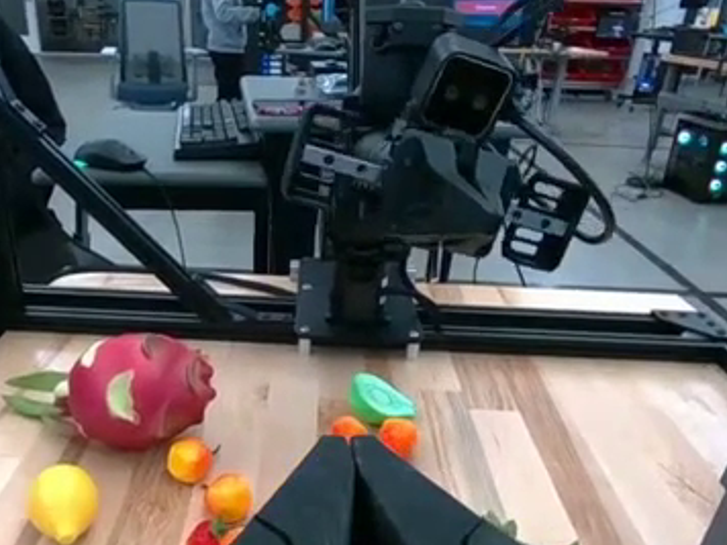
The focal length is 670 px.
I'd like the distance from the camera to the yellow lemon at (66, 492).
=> Estimated at 413 millimetres.
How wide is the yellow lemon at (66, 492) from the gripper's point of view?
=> About 43 millimetres across.
